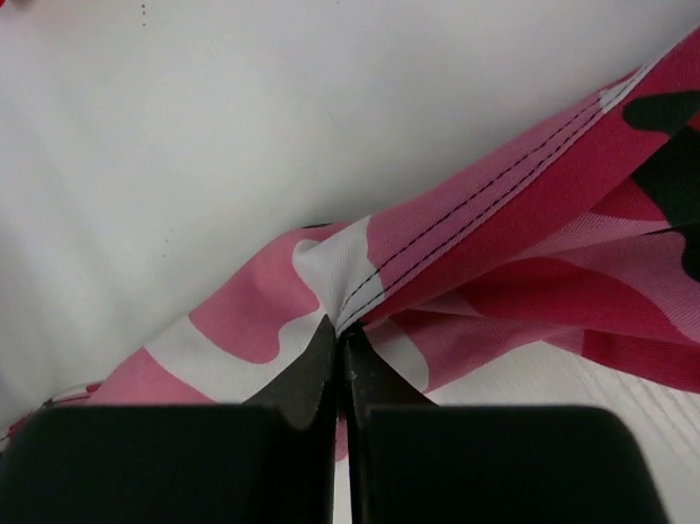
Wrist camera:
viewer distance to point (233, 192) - 20cm
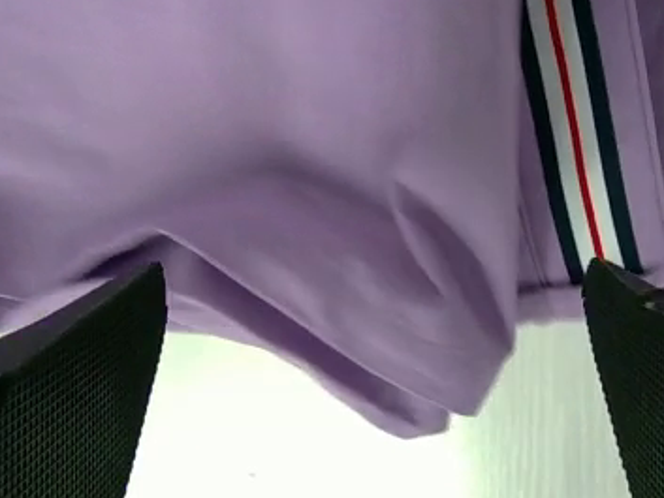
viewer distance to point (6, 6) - 25cm
